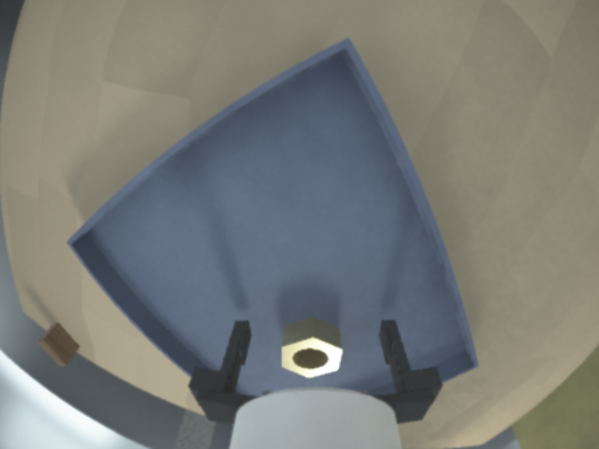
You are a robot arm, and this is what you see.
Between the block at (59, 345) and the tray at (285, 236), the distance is 245 mm.
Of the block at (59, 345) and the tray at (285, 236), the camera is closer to the tray.
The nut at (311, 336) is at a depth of 142 mm.
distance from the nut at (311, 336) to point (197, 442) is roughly 2012 mm
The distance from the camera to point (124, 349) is 194 mm.
